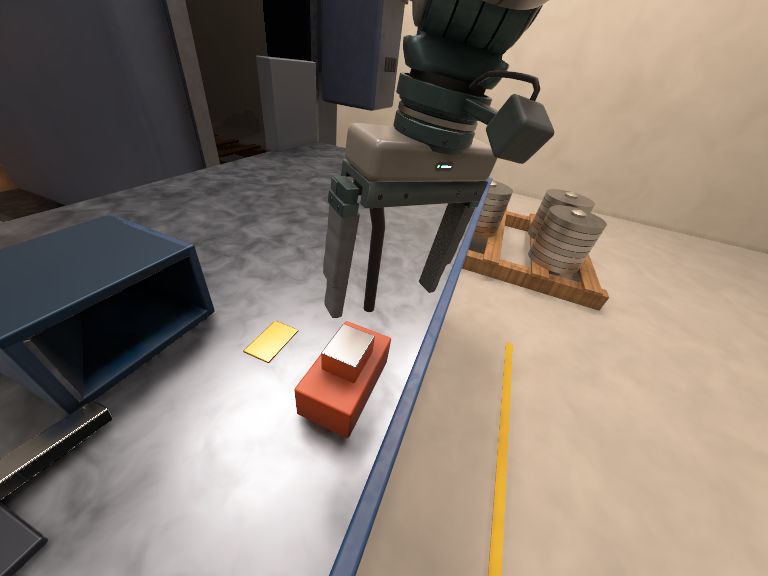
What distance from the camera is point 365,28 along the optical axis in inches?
85.00

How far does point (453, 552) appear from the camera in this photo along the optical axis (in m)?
0.962

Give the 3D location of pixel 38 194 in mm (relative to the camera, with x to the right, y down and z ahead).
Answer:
(-2612, -707, 2206)

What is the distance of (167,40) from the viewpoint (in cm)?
140.5

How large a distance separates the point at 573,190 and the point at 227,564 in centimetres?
470.7

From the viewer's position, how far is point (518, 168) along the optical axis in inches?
155.34

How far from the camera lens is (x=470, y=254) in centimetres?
230.3

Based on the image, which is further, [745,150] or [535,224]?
[745,150]

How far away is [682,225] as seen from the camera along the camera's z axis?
3.620 m

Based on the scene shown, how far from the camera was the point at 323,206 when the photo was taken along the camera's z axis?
0.946 meters

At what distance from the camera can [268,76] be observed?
3.888ft

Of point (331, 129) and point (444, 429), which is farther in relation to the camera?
point (331, 129)

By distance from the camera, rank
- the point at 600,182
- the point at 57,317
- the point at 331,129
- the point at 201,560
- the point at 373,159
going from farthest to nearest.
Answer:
the point at 600,182 > the point at 331,129 > the point at 57,317 > the point at 201,560 > the point at 373,159

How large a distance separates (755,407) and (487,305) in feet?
4.872

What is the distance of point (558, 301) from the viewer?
7.114 feet

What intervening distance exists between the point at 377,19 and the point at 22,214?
2859 millimetres

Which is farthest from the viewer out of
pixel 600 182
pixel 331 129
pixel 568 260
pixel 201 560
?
pixel 600 182

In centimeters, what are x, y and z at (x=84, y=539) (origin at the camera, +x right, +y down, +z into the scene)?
(-28.6, 24.0, 27.8)

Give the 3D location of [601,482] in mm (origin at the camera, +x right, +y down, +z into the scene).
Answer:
(889, 795, 1192)

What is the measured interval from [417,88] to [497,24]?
0.054 metres

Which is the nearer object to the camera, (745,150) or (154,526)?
(154,526)

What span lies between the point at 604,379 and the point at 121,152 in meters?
2.957

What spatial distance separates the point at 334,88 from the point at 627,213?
12.655 feet
